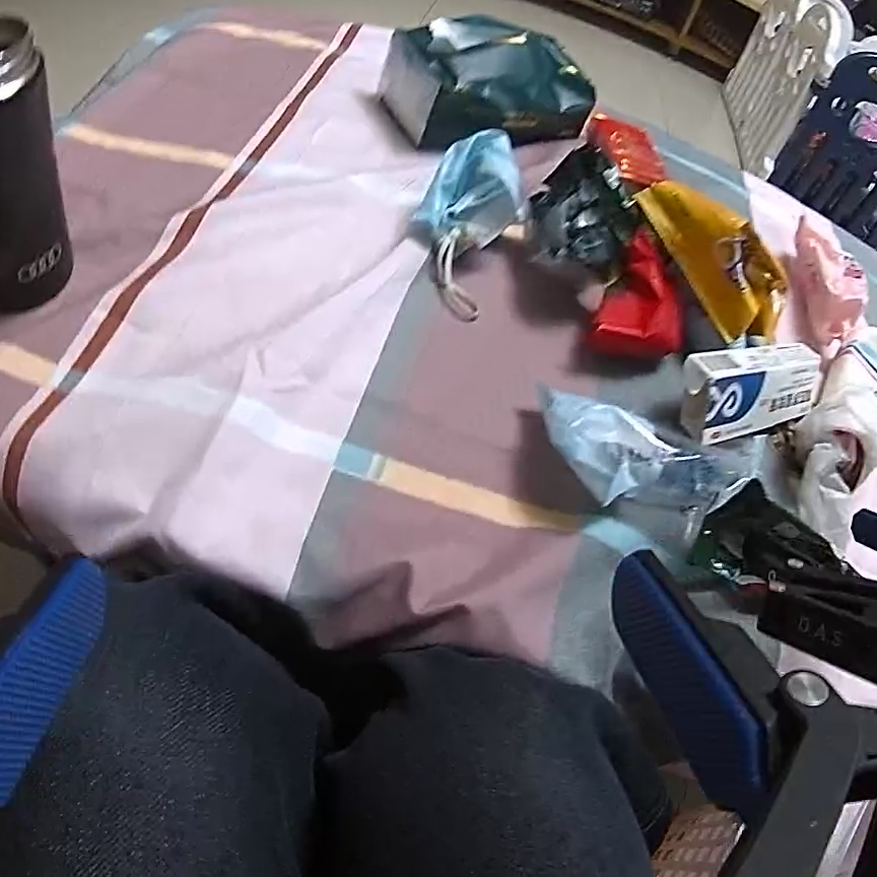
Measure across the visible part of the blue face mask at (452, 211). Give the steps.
True size ≈ 5.3 cm
Endpoints: (423, 198), (502, 234)
Size in pixels = √((502 − 423)² + (234 − 198)²) = 87 px
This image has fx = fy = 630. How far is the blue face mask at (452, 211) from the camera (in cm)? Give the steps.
Distance from the camera = focal length × true size ÷ size in pixels = 630 × 5.3 ÷ 87 = 38.4 cm
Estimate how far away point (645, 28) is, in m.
1.878
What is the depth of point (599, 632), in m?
0.256
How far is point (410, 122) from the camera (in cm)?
44.8
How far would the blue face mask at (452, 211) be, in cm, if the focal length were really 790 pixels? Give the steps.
Distance from the camera = focal length × true size ÷ size in pixels = 790 × 5.3 ÷ 87 = 48.1 cm
